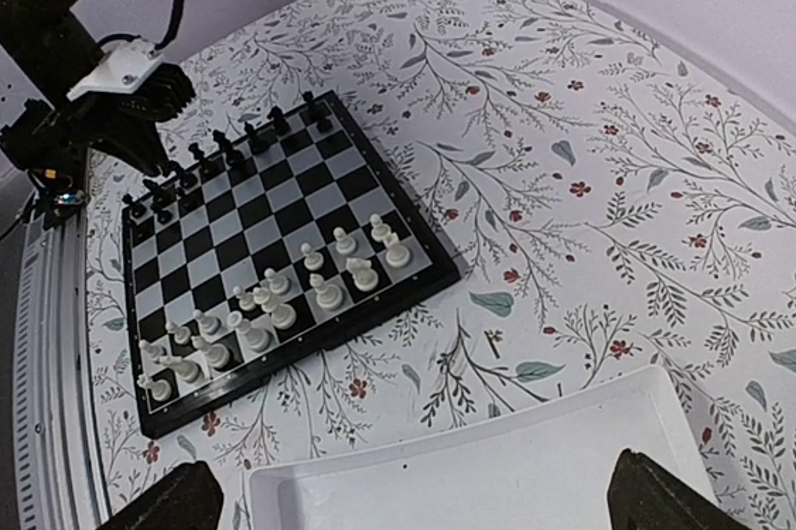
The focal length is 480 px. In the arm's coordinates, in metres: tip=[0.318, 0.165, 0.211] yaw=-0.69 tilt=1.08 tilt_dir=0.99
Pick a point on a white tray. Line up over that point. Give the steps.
White tray: pixel (495, 503)
Spot straight below the gripper: (480, 525)
Error right in the picture ≈ 0.010 m
Error up in the picture ≈ 0.012 m
Picture right, in the arm's axes = (cos(yaw), sin(yaw)) = (cos(-0.69), sin(-0.69)) = (0.771, -0.637)
Picture up, in the arm's axes = (-sin(yaw), cos(yaw)) = (0.637, 0.771)
Move = error right × picture right + error up × picture up = 0.010 × (0.771, -0.637) + 0.012 × (0.637, 0.771) = (0.015, 0.003) m
Goal = tip + move = (0.318, 0.165) + (0.015, 0.003) = (0.333, 0.168) m
Length of the move = √(0.015² + 0.003²) = 0.015 m
Lined up already (within 0.02 m)? 0.015 < 0.02, so yes
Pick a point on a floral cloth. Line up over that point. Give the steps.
Floral cloth: pixel (634, 219)
Spot straight below the gripper: (480, 525)
Error right in the picture ≈ 0.143 m
Error up in the picture ≈ 0.207 m
Picture right, in the arm's axes = (cos(yaw), sin(yaw)) = (cos(-0.69), sin(-0.69)) = (0.771, -0.637)
Picture up, in the arm's axes = (-sin(yaw), cos(yaw)) = (0.637, 0.771)
Move = error right × picture right + error up × picture up = 0.143 × (0.771, -0.637) + 0.207 × (0.637, 0.771) = (0.242, 0.069) m
Goal = tip + move = (0.318, 0.165) + (0.242, 0.069) = (0.560, 0.234) m
Length of the move = √(0.242² + 0.069²) = 0.252 m
Lined up already (within 0.02 m)? 0.252 ≥ 0.02, so no
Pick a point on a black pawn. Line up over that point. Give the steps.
Black pawn: pixel (282, 127)
Spot straight below the gripper: (480, 525)
Error right in the picture ≈ -0.167 m
Error up in the picture ≈ 0.373 m
Picture right, in the arm's axes = (cos(yaw), sin(yaw)) = (cos(-0.69), sin(-0.69)) = (0.771, -0.637)
Picture up, in the arm's axes = (-sin(yaw), cos(yaw)) = (0.637, 0.771)
Move = error right × picture right + error up × picture up = -0.167 × (0.771, -0.637) + 0.373 × (0.637, 0.771) = (0.109, 0.394) m
Goal = tip + move = (0.318, 0.165) + (0.109, 0.394) = (0.427, 0.559) m
Length of the move = √(0.109² + 0.394²) = 0.409 m
Lined up already (within 0.02 m)? 0.409 ≥ 0.02, so no
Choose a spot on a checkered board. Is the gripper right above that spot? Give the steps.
Checkered board: pixel (243, 221)
Spot straight below the gripper: (480, 525)
Error right in the picture ≈ -0.189 m
Error up in the picture ≈ 0.257 m
Picture right, in the arm's axes = (cos(yaw), sin(yaw)) = (cos(-0.69), sin(-0.69)) = (0.771, -0.637)
Picture up, in the arm's axes = (-sin(yaw), cos(yaw)) = (0.637, 0.771)
Move = error right × picture right + error up × picture up = -0.189 × (0.771, -0.637) + 0.257 × (0.637, 0.771) = (0.018, 0.319) m
Goal = tip + move = (0.318, 0.165) + (0.018, 0.319) = (0.336, 0.484) m
Length of the move = √(0.018² + 0.319²) = 0.320 m
Lined up (within 0.02 m)? 0.320 ≥ 0.02, so no
